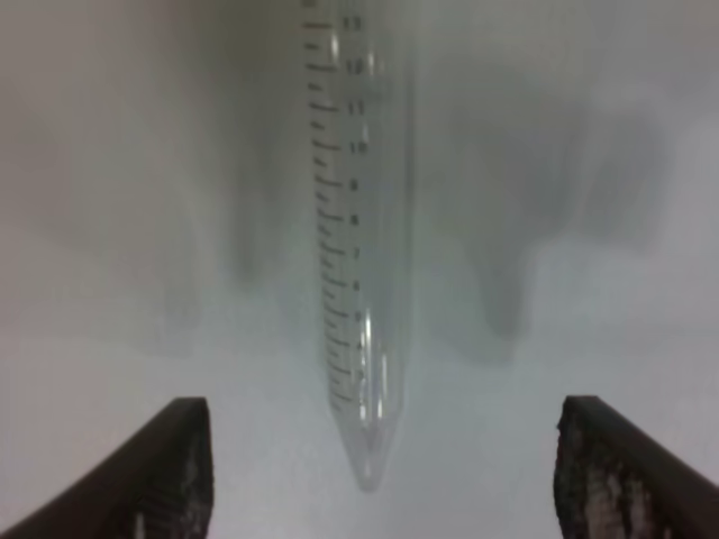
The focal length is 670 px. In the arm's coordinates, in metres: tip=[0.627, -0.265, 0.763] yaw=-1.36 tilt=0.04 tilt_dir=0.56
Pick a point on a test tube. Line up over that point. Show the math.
Test tube: at (362, 258)
Where the gripper would land: (379, 345)
Gap right in the picture ≈ -0.004 m
Gap up in the picture ≈ 0.021 m
Picture right, in the arm's axes = (cos(yaw), sin(yaw)) = (cos(-1.36), sin(-1.36)) = (0.209, -0.978)
Picture up, in the arm's axes = (-sin(yaw), cos(yaw)) = (0.978, 0.209)
Move = gap right × picture right + gap up × picture up = -0.004 × (0.209, -0.978) + 0.021 × (0.978, 0.209) = (0.020, 0.008) m
Goal = tip + move = (0.627, -0.265) + (0.020, 0.008) = (0.647, -0.257) m
Distance to move = √(0.020² + 0.008²) = 0.022 m
Already lined up (within 0.02 m)? 0.022 ≥ 0.02, so no
